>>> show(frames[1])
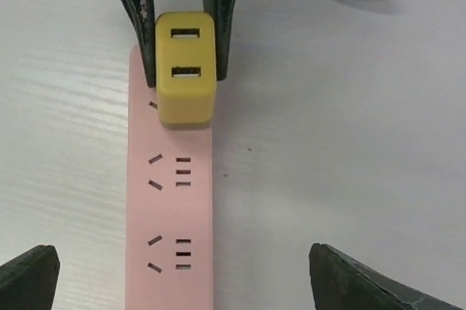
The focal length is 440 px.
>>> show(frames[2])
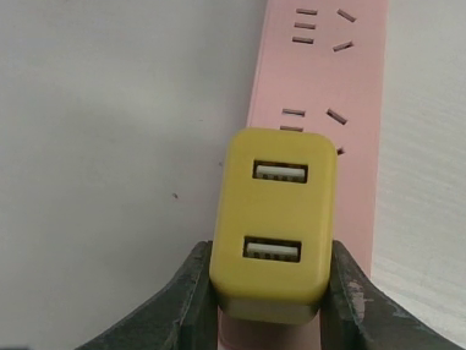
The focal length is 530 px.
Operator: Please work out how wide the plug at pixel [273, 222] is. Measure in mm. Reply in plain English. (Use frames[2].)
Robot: Around 25 mm across.
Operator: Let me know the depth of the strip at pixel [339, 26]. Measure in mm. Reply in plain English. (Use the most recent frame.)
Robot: It's 188 mm away.
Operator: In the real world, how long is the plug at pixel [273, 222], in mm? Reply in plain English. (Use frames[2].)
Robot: I'd put the plug at pixel [273, 222] at 44 mm.
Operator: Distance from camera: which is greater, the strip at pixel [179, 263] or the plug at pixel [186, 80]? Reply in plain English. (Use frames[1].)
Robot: My answer is the strip.
